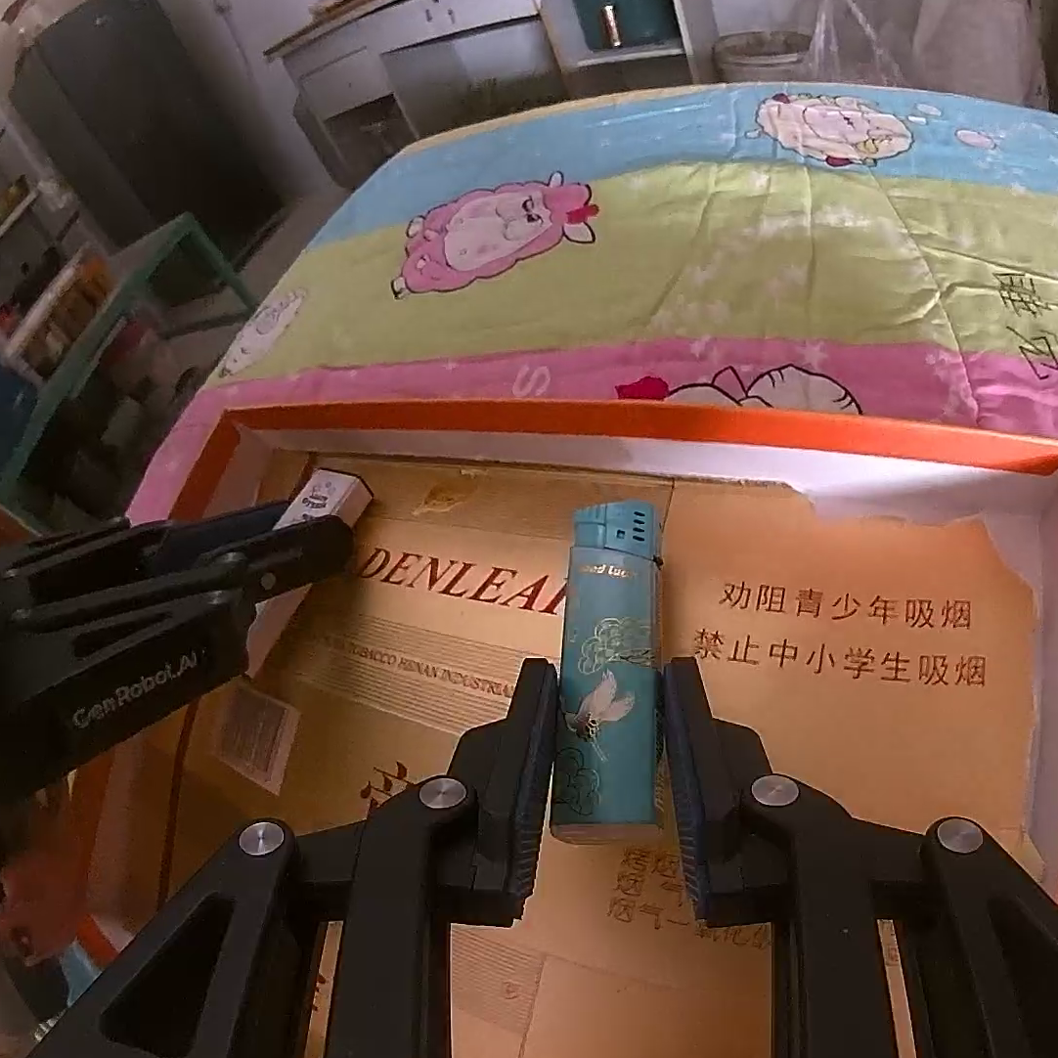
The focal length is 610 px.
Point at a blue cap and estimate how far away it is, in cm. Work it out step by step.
Position in the image: (622, 527)
Opposite edges: (573, 529), (657, 529)
Size in pixels = 657 - 573 = 84 px
True size: about 2.1 cm
Distance from the camera = focal length * true size / size in pixels = 610 * 2.1 / 84 = 15.2 cm
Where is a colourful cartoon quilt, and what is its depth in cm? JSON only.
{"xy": [909, 254], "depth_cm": 20.5}
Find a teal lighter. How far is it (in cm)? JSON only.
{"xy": [605, 766], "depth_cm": 11.2}
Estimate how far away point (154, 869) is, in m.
0.15
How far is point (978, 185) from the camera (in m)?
0.22
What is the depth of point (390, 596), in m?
0.18
